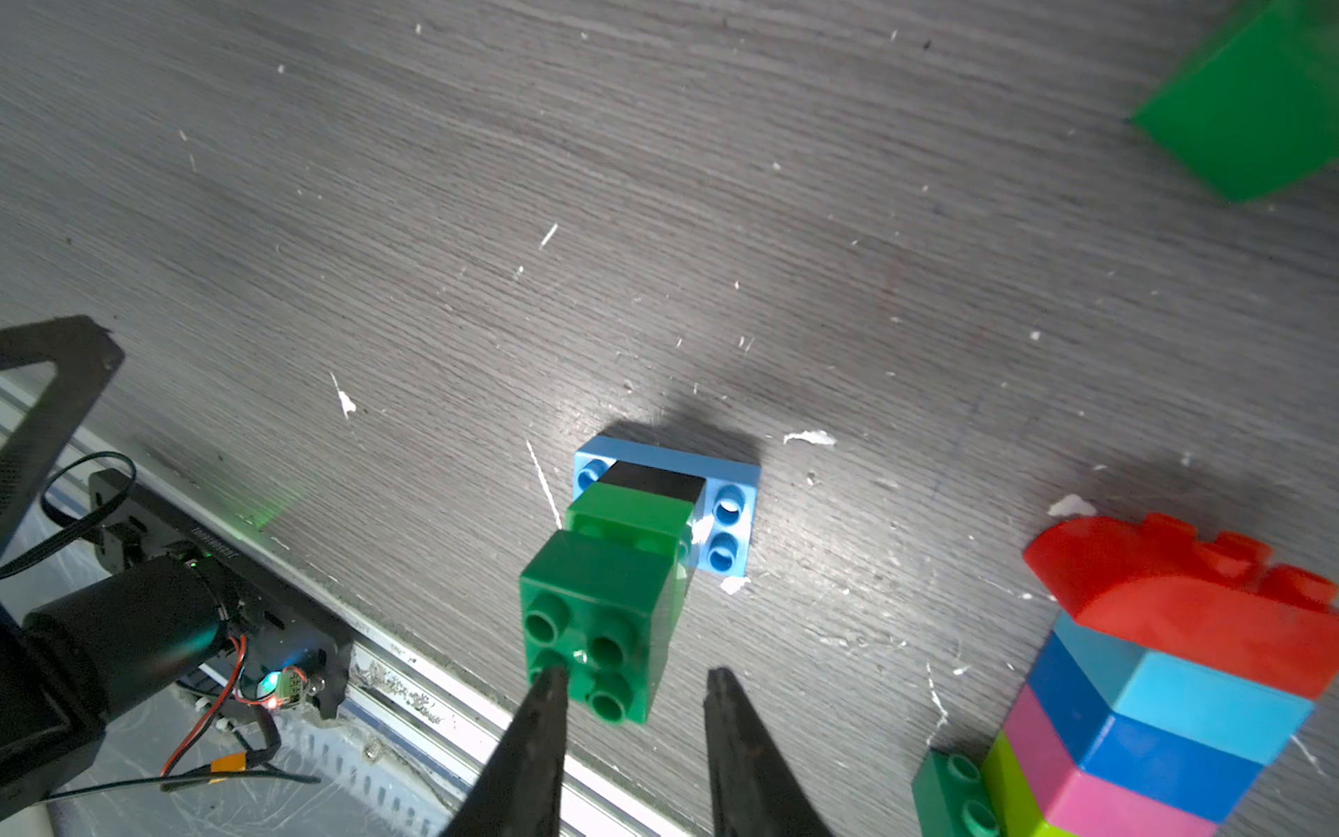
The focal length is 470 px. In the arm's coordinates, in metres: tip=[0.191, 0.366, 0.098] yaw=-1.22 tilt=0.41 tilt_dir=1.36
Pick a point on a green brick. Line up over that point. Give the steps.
Green brick: at (955, 812)
Going straight down, the gripper lands at: (666, 648)
Offset right in the image ≈ 0.080 m
Offset up in the image ≈ -0.076 m
Image right, in the arm's axes = (cos(yaw), sin(yaw)) = (cos(-1.22), sin(-1.22)) = (0.344, -0.939)
Image up, in the arm's axes = (-sin(yaw), cos(yaw)) = (0.939, 0.344)
Move = offset right × image right + offset up × image up = 0.080 × (0.344, -0.939) + (-0.076) × (0.939, 0.344) = (-0.044, -0.101) m
Target = tip + move = (0.191, 0.366) + (-0.044, -0.101) = (0.147, 0.265) m
Distance to move = √((-0.044)² + (-0.101)²) = 0.110 m
Already lined up (within 0.02 m)? 0.110 ≥ 0.02, so no
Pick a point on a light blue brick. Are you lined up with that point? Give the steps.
Light blue brick: at (1118, 667)
Going straight down, the gripper lands at: (666, 648)
Offset right in the image ≈ 0.105 m
Offset up in the image ≈ -0.013 m
Image right, in the arm's axes = (cos(yaw), sin(yaw)) = (cos(-1.22), sin(-1.22)) = (0.344, -0.939)
Image up, in the arm's axes = (-sin(yaw), cos(yaw)) = (0.939, 0.344)
Move = offset right × image right + offset up × image up = 0.105 × (0.344, -0.939) + (-0.013) × (0.939, 0.344) = (0.024, -0.103) m
Target = tip + move = (0.191, 0.366) + (0.024, -0.103) = (0.215, 0.263) m
Distance to move = √(0.024² + (-0.103)²) = 0.106 m
Lined up (within 0.02 m)? 0.106 ≥ 0.02, so no
